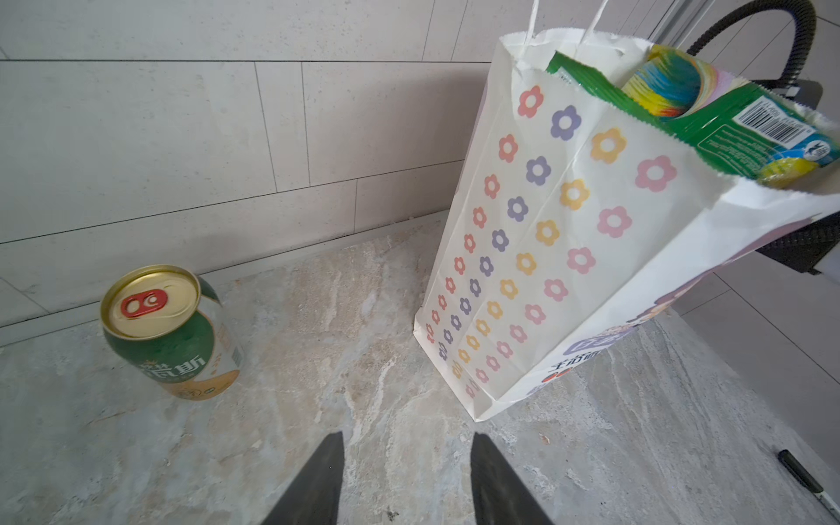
In the wrist camera's frame, what's the left/right, up/down and forward/back translation from the can at 162,314 to the glossy green packet at 745,134? In cm, please. Positive means right and up and forward.
=> 36.9, 10.4, -1.6
Going sideways, which direction moves the gripper away from the bag at 593,215: right or left?
=> left
In the camera frame, which vertical direction should the end effector take to avoid the bag at 593,215: down or up?
=> down
Would 10 centimetres of travel straight ahead put the fingertips short of the bag at 593,215?
=> No.
